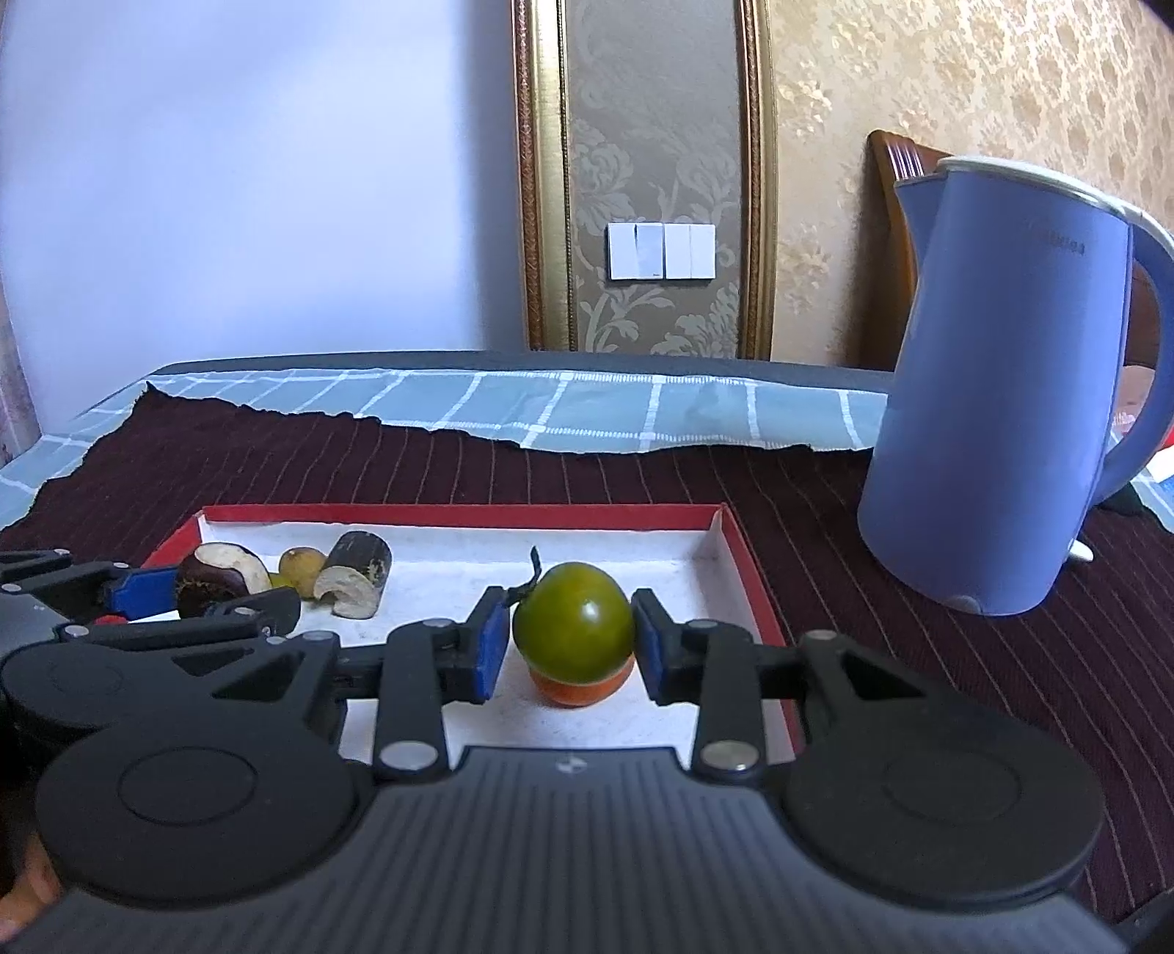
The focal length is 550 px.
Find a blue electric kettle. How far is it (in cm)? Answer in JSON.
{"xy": [1006, 396], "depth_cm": 19.4}
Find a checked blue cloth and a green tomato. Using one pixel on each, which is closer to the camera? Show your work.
Checked blue cloth: pixel (587, 418), depth ~ 45.8 cm
Green tomato: pixel (574, 621), depth ~ 12.1 cm
Depths: 12.1 < 45.8
Answer: green tomato
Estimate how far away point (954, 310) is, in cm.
20.9
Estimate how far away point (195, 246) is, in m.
0.791
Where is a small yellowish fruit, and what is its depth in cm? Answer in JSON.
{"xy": [302, 565], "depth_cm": 25.0}
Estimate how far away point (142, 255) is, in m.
0.776
